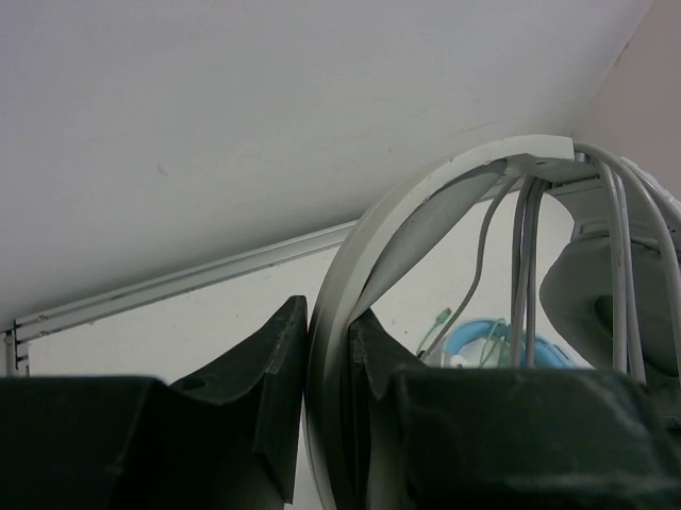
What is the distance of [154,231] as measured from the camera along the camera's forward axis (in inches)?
26.40

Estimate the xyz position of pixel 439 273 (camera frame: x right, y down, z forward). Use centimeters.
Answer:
(18.4, 2.4, 79.1)

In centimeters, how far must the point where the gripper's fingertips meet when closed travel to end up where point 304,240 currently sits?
66.9

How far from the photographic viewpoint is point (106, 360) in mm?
635

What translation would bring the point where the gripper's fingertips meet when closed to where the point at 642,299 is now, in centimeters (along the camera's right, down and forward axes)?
(12.7, -0.1, 1.7)

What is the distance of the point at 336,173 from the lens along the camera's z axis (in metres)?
0.743

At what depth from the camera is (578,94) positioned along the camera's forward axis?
33.55 inches

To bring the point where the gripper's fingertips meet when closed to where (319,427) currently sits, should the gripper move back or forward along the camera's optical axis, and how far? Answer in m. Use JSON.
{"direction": "back", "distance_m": 0.034}

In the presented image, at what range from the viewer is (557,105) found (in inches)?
33.70

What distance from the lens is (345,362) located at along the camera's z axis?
0.389 ft

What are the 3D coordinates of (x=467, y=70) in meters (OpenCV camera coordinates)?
(0.204, -0.313, 0.679)

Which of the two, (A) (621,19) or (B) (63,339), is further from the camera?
(A) (621,19)

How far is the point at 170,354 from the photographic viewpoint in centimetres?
65.2

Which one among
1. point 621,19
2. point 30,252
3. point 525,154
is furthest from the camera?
point 621,19

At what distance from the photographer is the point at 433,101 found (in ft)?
2.304

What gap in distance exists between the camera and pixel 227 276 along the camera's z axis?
74.7cm

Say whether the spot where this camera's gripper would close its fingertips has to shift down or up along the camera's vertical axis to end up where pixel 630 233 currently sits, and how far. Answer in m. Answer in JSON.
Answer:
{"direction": "up", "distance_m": 0.028}

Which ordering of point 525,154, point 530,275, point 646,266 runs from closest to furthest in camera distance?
point 525,154 → point 646,266 → point 530,275

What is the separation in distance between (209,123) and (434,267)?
47.2cm

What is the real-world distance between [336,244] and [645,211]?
2.163ft

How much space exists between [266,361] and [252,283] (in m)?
0.667

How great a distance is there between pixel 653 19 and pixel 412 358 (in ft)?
3.133

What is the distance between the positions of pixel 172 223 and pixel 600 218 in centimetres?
63.4

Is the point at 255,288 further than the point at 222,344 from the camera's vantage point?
Yes

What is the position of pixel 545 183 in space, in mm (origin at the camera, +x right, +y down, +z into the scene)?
(85, -33, 174)

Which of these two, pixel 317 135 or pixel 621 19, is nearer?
pixel 317 135

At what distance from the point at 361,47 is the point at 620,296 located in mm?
517
